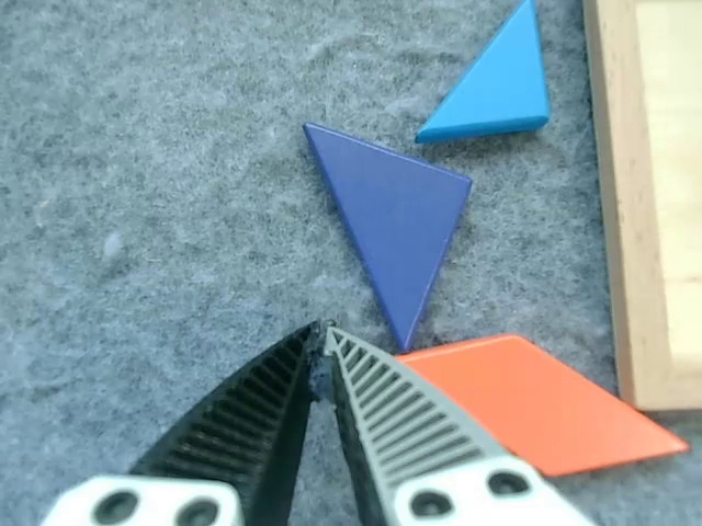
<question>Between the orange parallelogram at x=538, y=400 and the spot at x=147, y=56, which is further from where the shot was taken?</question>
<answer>The spot at x=147, y=56</answer>
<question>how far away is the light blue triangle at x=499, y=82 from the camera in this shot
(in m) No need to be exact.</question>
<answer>0.13 m</answer>
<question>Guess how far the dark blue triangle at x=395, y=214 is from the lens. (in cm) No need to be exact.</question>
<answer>13 cm</answer>
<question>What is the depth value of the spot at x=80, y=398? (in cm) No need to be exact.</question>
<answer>14 cm</answer>
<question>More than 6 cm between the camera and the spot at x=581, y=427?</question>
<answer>Yes</answer>
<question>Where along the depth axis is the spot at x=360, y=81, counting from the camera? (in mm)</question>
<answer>139 mm</answer>
